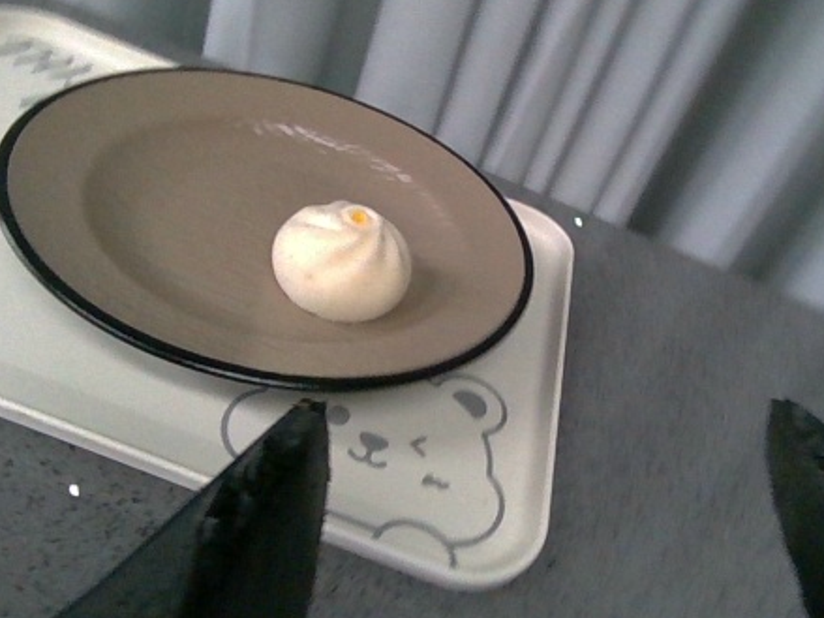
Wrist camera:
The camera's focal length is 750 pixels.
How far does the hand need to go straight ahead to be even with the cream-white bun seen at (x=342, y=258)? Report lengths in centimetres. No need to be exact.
roughly 19 centimetres

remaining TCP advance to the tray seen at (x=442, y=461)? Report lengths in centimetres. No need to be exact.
roughly 15 centimetres

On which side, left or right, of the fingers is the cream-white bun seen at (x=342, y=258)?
left

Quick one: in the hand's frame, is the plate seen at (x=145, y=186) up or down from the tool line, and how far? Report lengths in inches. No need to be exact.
down 3 inches

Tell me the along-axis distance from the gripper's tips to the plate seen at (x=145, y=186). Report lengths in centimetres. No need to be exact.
roughly 24 centimetres

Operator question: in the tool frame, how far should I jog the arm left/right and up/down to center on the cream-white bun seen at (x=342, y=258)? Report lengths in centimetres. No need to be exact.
left 6 centimetres, down 9 centimetres

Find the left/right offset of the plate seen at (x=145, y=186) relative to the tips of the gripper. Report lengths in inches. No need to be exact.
left 6 inches

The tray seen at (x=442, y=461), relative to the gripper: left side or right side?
left

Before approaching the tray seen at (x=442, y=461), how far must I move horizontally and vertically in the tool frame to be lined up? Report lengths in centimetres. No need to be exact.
left 2 centimetres, down 16 centimetres

